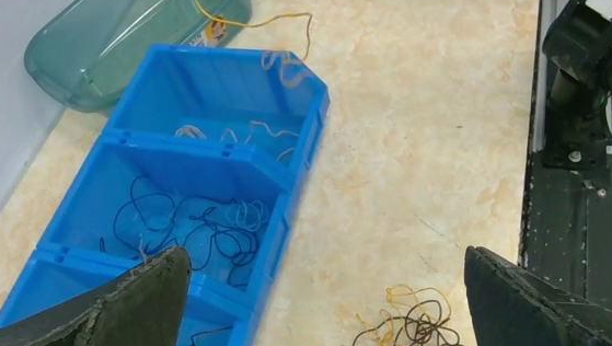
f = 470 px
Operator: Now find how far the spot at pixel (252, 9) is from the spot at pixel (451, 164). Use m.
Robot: Approximately 0.455 meters
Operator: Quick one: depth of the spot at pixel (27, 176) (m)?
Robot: Approximately 0.726 meters
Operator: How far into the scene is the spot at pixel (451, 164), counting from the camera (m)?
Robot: Approximately 0.589 meters
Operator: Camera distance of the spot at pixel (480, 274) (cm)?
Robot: Approximately 12.8 centimeters
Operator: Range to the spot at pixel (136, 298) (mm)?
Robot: Approximately 107 millimeters
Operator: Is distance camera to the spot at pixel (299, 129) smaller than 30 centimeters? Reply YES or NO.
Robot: NO
